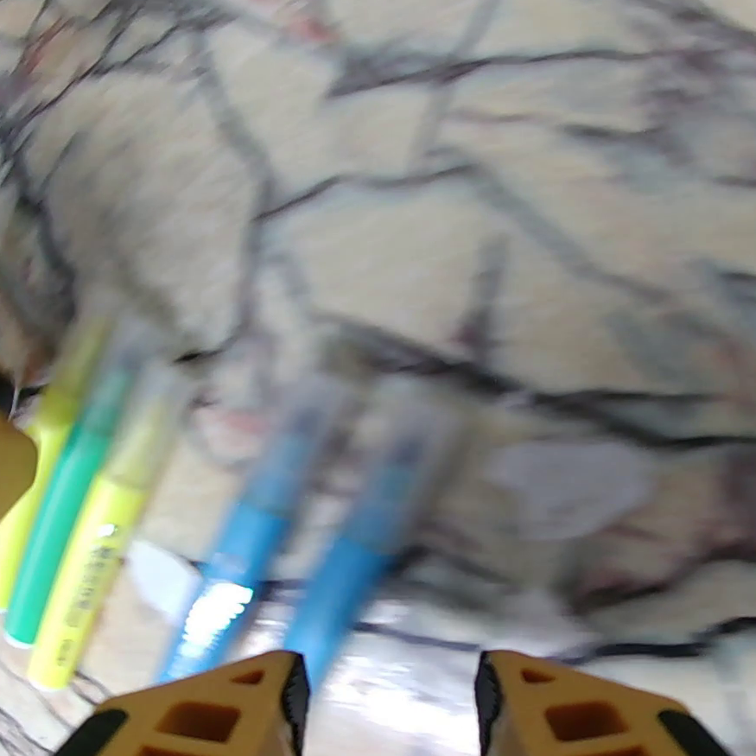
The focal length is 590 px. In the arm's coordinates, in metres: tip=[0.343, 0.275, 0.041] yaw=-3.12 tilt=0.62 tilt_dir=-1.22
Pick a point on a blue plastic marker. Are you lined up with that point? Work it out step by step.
Blue plastic marker: pixel (252, 538)
Spot straight below the gripper: (446, 568)
Offset right in the picture ≈ -0.044 m
Offset up in the picture ≈ 0.008 m
Picture right, in the arm's axes = (cos(yaw), sin(yaw)) = (cos(-3.12), sin(-3.12)) = (-1.000, -0.022)
Picture up, in the arm's axes = (-sin(yaw), cos(yaw)) = (0.022, -1.000)
Move = offset right × picture right + offset up × picture up = -0.044 × (-1.000, -0.022) + 0.008 × (0.022, -1.000) = (0.044, -0.007) m
Goal = tip + move = (0.343, 0.275) + (0.044, -0.007) = (0.387, 0.268) m
Distance to move = √(0.044² + (-0.007)²) = 0.045 m
Lined up (within 0.02 m)? 0.045 ≥ 0.02, so no
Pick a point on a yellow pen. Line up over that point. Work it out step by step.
Yellow pen: pixel (117, 496)
Spot straight below the gripper: (446, 568)
Offset right in the picture ≈ -0.087 m
Offset up in the picture ≈ 0.014 m
Picture right, in the arm's axes = (cos(yaw), sin(yaw)) = (cos(-3.12), sin(-3.12)) = (-1.000, -0.022)
Picture up, in the arm's axes = (-sin(yaw), cos(yaw)) = (0.022, -1.000)
Move = offset right × picture right + offset up × picture up = -0.087 × (-1.000, -0.022) + 0.014 × (0.022, -1.000) = (0.087, -0.012) m
Goal = tip + move = (0.343, 0.275) + (0.087, -0.012) = (0.430, 0.263) m
Distance to move = √(0.087² + (-0.012)²) = 0.088 m
Lined up before the move (within 0.02 m)? 0.088 ≥ 0.02, so no
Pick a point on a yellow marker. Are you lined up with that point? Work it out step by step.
Yellow marker: pixel (60, 403)
Spot straight below the gripper: (446, 568)
Offset right in the picture ≈ -0.112 m
Offset up in the picture ≈ 0.038 m
Picture right, in the arm's axes = (cos(yaw), sin(yaw)) = (cos(-3.12), sin(-3.12)) = (-1.000, -0.022)
Picture up, in the arm's axes = (-sin(yaw), cos(yaw)) = (0.022, -1.000)
Move = offset right × picture right + offset up × picture up = -0.112 × (-1.000, -0.022) + 0.038 × (0.022, -1.000) = (0.113, -0.036) m
Goal = tip + move = (0.343, 0.275) + (0.113, -0.036) = (0.456, 0.239) m
Distance to move = √(0.113² + (-0.036)²) = 0.119 m
Lined up (within 0.02 m)? 0.119 ≥ 0.02, so no
